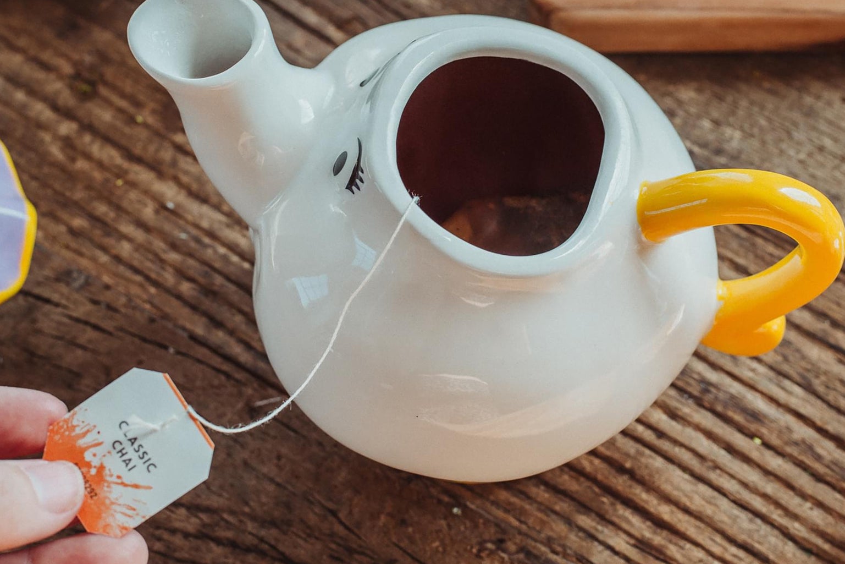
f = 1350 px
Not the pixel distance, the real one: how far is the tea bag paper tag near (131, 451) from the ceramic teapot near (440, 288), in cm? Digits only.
8.5
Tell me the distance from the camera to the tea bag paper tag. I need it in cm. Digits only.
31.8
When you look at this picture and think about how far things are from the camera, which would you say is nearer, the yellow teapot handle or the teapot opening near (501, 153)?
yellow teapot handle
